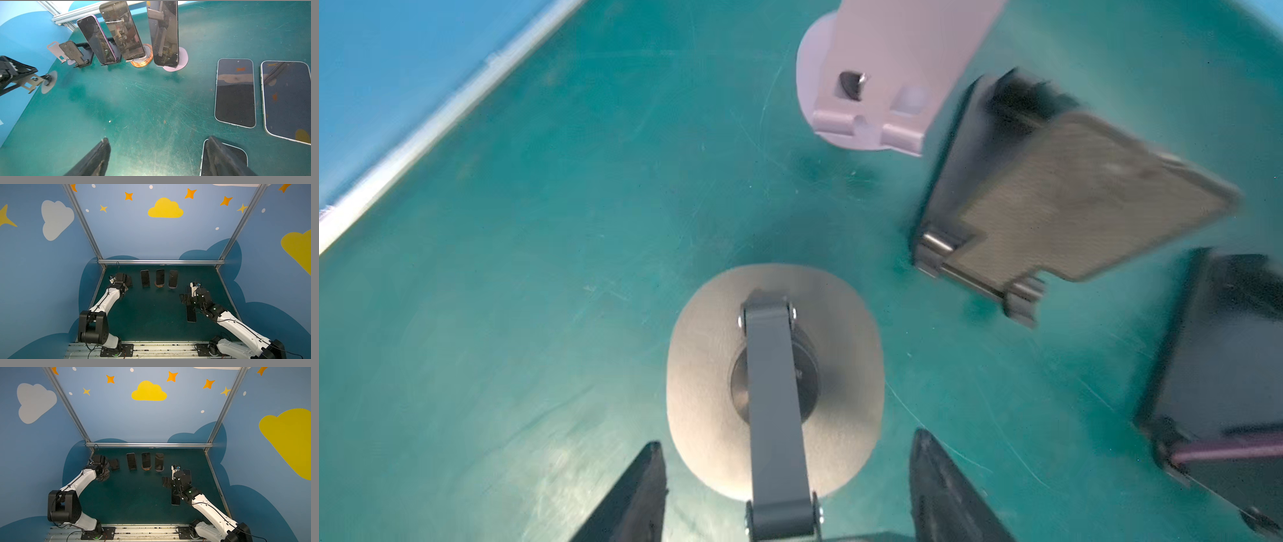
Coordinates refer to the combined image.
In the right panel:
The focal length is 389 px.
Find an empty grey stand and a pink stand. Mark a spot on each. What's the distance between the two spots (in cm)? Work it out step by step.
Empty grey stand: pixel (703, 376), depth ≈ 14.4 cm
Pink stand: pixel (902, 38), depth ≈ 15.6 cm
Offset across the image ≈ 14.4 cm
Depth offset = 15.6 − 14.4 = 1.2 cm
Straight-line distance = √(offset across the image² + depth offset²) = √(14.4² + 1.2²) = 14.4 cm
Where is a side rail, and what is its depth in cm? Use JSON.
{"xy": [481, 85], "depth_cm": 21.3}
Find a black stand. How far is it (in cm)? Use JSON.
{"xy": [1079, 190], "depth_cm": 14.3}
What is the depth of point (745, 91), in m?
0.224
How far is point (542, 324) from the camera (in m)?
0.198
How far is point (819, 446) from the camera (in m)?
0.139
